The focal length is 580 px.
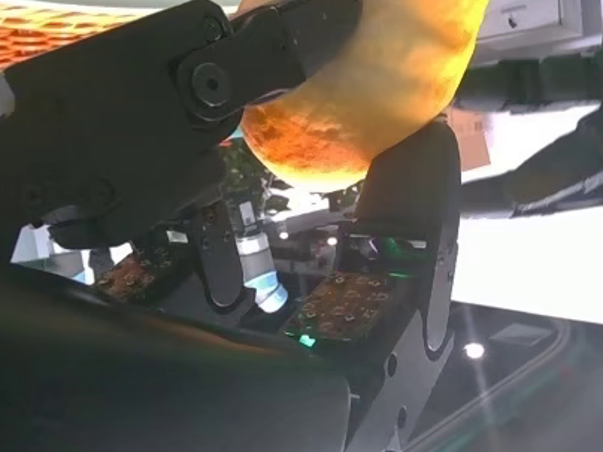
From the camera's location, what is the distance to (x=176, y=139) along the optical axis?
0.082 meters

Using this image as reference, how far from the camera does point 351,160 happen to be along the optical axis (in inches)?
4.80

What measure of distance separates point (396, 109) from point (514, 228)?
2551 mm

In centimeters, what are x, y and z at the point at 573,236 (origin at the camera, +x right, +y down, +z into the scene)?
(111.4, 4.2, 230.1)

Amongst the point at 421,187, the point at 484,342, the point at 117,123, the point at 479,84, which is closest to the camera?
the point at 117,123

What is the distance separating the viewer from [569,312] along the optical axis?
2394 millimetres

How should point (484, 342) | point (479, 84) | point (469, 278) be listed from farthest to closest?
point (484, 342) → point (469, 278) → point (479, 84)

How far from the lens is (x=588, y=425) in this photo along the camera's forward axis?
3606 mm

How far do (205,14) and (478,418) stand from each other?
3.955 meters

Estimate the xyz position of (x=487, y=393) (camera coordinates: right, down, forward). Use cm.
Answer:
(124.1, 111.5, 381.0)

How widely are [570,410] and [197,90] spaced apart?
14.074 feet

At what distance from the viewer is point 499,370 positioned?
4.377 meters

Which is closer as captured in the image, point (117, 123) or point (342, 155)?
point (117, 123)

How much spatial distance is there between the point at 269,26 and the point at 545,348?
489.7 centimetres

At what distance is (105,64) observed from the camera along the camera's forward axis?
2.93 inches

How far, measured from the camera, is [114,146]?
0.077 meters

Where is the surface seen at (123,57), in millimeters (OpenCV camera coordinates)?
(-23, -22, 76)

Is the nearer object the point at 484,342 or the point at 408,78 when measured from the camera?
the point at 408,78

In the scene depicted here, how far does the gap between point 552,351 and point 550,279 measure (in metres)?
2.124

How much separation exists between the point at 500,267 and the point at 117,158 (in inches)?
105.86

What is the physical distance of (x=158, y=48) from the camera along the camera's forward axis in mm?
79

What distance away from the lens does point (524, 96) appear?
28.2 cm

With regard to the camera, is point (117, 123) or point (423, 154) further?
point (423, 154)
